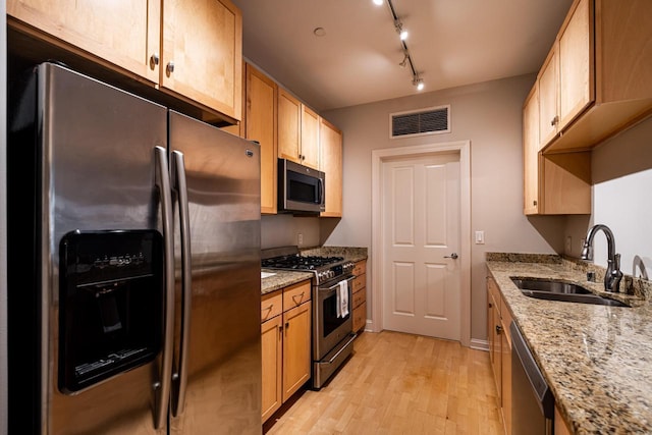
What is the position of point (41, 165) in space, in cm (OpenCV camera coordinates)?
(-69, -13, 76)

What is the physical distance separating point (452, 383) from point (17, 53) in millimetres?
3137

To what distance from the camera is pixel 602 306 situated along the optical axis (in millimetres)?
1423

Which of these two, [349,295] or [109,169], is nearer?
[109,169]

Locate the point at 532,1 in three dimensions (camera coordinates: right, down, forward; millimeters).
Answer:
(1320, -1382, 1990)

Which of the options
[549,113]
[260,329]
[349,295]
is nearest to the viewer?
[260,329]

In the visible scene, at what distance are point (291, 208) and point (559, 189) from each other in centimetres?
206

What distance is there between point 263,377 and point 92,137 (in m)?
1.58

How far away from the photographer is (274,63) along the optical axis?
2773 millimetres

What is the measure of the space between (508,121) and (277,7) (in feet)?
7.91

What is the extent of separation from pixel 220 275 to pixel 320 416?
4.68 feet

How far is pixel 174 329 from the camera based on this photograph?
3.43 ft

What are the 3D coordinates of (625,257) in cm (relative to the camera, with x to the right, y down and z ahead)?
(171, 23, 178)

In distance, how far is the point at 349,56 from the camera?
2.63m

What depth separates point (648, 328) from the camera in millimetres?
1138

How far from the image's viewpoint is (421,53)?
2.60 metres

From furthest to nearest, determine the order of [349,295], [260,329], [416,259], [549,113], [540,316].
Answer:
1. [416,259]
2. [349,295]
3. [549,113]
4. [260,329]
5. [540,316]

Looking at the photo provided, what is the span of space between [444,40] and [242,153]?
6.44ft

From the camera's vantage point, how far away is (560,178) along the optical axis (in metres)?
2.34

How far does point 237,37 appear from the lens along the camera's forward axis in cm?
172

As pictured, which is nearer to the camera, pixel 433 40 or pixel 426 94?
pixel 433 40

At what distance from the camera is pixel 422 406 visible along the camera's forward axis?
85.8 inches
